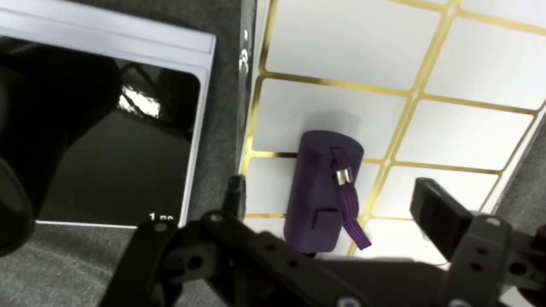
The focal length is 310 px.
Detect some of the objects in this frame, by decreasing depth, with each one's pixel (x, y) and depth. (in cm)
- purple cylindrical case: [314, 221]; 19.7 cm
- black round object: [50, 97]; 16.0 cm

